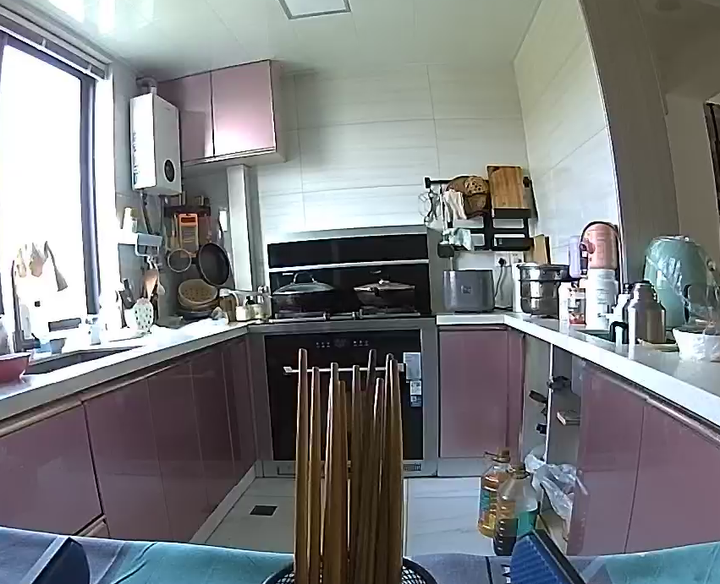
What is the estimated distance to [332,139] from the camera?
9.825ft

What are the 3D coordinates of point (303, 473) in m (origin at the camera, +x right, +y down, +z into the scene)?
(-0.029, 0.096, 0.262)

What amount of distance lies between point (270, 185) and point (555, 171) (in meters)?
1.60

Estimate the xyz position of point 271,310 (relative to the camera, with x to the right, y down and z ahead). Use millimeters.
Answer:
(-482, 98, 2809)

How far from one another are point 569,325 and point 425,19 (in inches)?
65.51

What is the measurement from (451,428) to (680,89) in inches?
107.46

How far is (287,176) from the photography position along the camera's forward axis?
302.1 centimetres

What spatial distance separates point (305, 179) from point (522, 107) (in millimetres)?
1373

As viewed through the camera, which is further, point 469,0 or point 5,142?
point 469,0

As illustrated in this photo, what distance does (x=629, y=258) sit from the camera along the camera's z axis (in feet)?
5.49

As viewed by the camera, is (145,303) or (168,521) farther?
(145,303)

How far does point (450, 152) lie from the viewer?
2952 mm

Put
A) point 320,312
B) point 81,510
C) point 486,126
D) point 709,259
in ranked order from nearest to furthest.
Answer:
point 81,510
point 709,259
point 320,312
point 486,126

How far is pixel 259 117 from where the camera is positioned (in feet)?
9.04

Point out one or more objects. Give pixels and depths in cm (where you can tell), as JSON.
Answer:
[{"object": "oven", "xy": [390, 348]}, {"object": "cluttered white counter", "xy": [717, 387], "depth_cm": 67.1}]

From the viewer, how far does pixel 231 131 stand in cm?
277.0

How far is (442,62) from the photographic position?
2918 mm

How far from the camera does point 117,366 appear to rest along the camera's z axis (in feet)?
4.24
